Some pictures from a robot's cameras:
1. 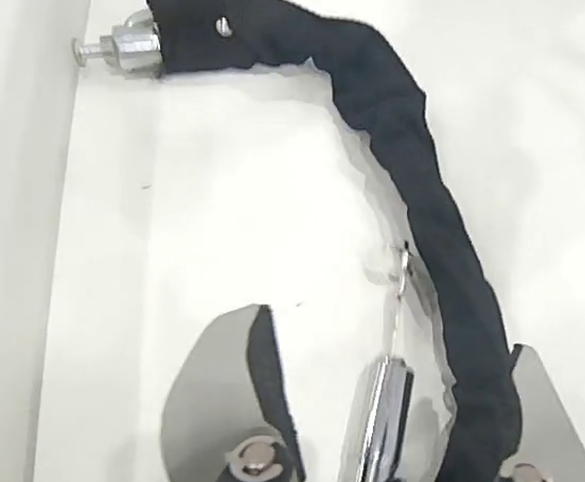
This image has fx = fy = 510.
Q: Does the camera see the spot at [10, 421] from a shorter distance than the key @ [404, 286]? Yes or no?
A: yes
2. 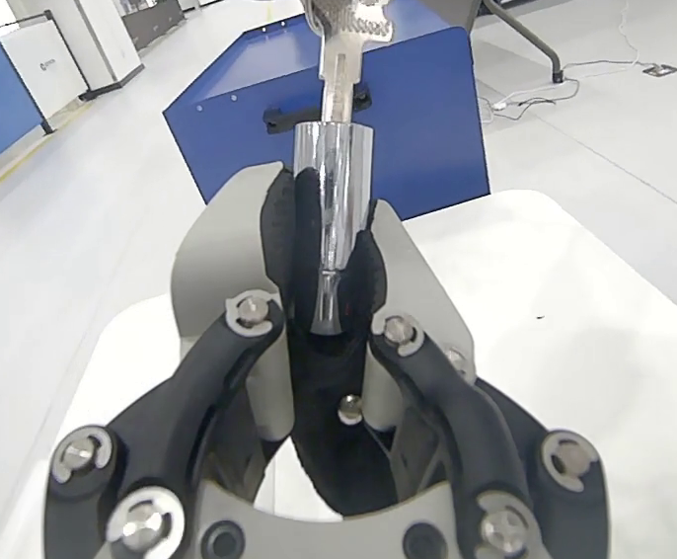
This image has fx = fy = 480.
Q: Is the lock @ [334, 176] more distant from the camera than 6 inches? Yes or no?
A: no
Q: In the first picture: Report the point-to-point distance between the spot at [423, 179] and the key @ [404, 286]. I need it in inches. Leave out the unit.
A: 1.7
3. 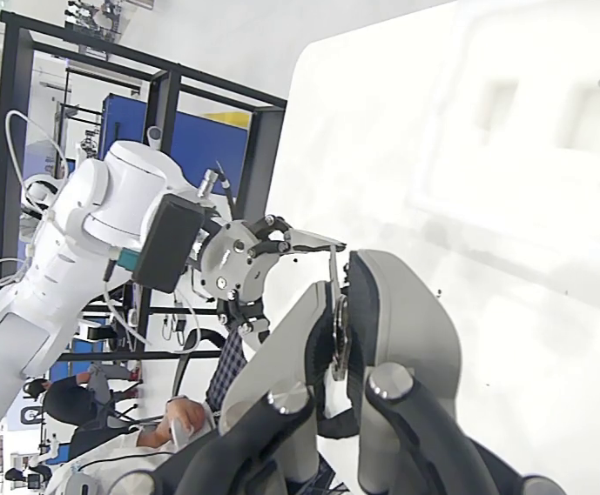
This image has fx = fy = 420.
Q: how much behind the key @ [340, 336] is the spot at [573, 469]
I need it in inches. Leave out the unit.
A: 6.7
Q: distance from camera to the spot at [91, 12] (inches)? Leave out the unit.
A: 209.5
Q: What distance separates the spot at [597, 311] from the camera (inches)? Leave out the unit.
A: 11.3
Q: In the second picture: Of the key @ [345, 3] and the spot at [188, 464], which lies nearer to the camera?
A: spot at [188, 464]
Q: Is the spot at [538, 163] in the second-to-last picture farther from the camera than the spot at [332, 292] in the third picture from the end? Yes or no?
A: yes
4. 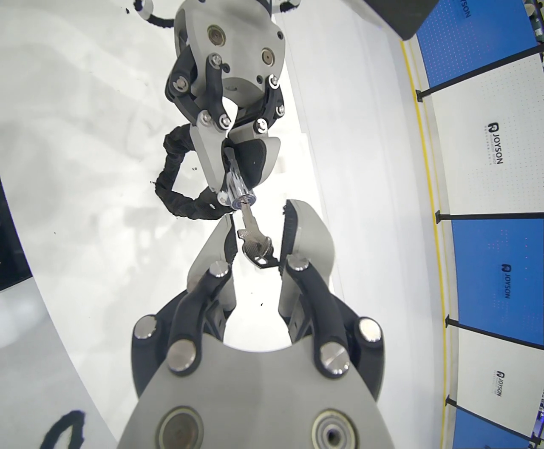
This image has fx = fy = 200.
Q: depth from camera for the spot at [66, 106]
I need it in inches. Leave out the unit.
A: 12.0
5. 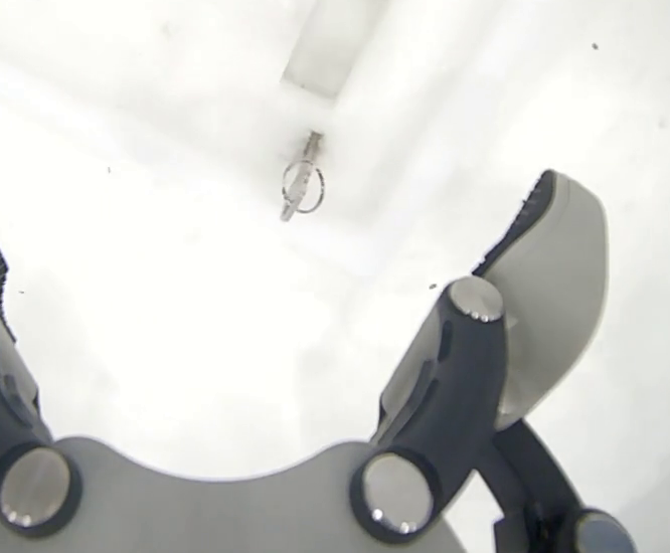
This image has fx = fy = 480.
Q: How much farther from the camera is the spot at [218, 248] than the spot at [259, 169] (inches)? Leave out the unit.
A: 2.6
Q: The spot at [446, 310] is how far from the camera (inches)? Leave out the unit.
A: 3.6
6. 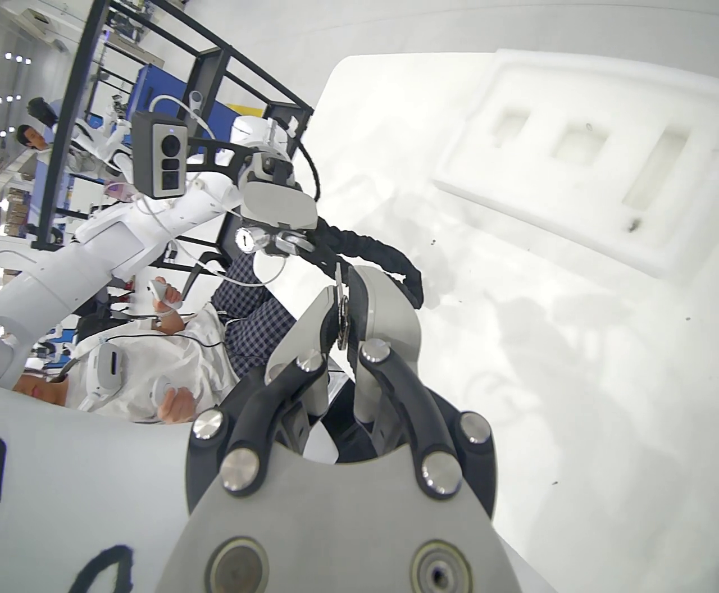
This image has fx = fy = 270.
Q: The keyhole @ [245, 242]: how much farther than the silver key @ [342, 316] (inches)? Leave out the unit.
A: 3.1
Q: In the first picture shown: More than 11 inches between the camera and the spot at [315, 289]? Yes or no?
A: no
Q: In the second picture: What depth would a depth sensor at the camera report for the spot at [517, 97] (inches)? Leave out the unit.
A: 92.4
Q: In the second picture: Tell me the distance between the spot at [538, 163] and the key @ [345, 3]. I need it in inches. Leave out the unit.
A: 76.2
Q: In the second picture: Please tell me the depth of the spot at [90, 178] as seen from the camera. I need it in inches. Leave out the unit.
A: 125.4
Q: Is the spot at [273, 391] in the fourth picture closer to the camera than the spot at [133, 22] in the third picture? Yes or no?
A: yes
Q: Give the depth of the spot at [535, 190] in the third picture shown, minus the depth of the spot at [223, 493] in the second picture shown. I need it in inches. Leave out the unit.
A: 9.6
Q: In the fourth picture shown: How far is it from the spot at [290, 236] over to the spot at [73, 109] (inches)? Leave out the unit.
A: 16.8
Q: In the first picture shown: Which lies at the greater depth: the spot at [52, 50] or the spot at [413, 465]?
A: spot at [52, 50]
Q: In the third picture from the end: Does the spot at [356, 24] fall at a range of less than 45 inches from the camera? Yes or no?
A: no
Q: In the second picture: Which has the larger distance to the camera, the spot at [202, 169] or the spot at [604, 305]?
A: spot at [202, 169]
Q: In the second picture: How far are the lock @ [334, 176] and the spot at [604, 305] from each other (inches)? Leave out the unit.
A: 16.0
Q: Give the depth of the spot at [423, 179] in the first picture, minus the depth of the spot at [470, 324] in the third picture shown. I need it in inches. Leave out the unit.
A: -7.2
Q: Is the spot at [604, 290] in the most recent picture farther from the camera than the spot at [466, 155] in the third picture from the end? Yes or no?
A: no
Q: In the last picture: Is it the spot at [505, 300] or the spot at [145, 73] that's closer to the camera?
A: spot at [505, 300]
